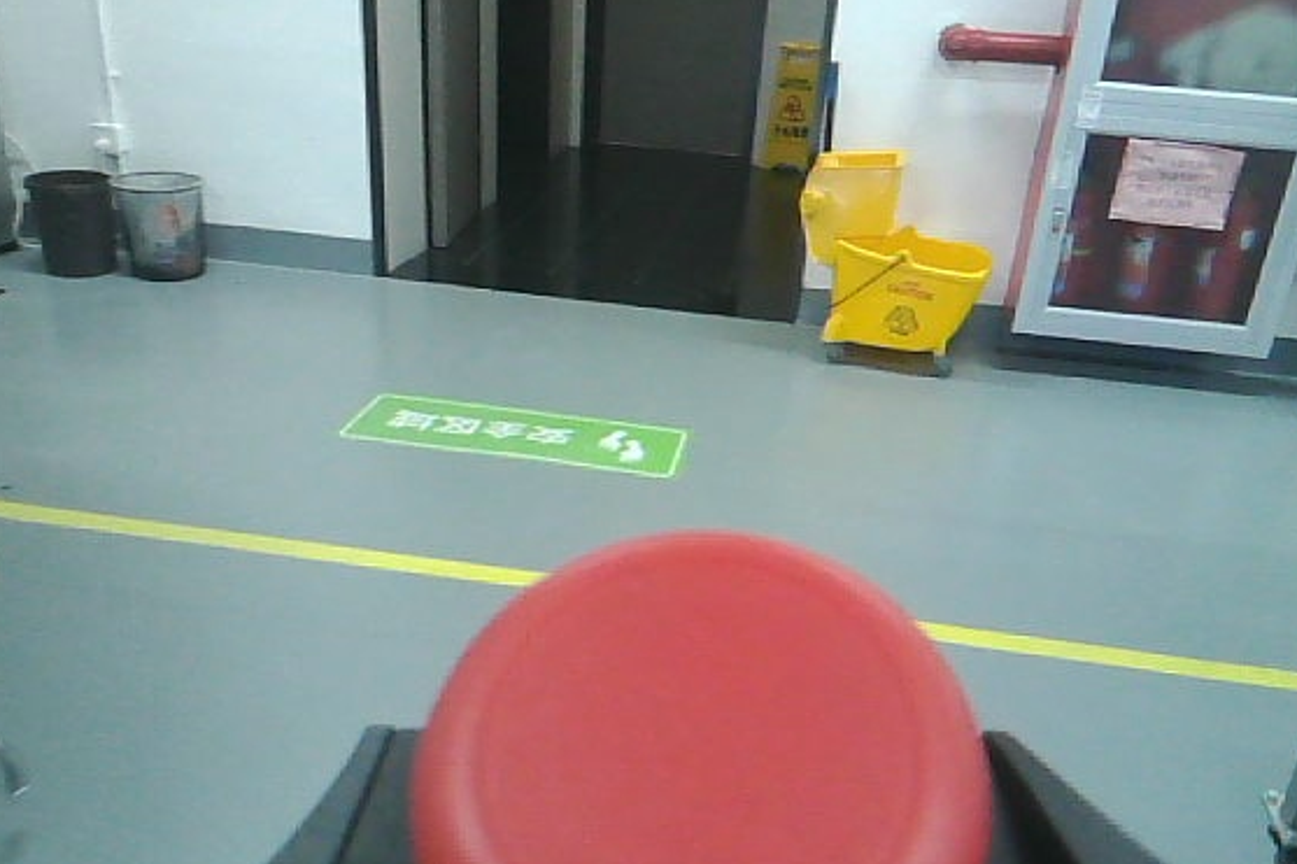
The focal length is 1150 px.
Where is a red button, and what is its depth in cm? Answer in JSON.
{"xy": [702, 772], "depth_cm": 8.3}
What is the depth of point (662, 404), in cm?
297.4
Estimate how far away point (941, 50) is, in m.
3.228
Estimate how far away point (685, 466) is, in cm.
264.0
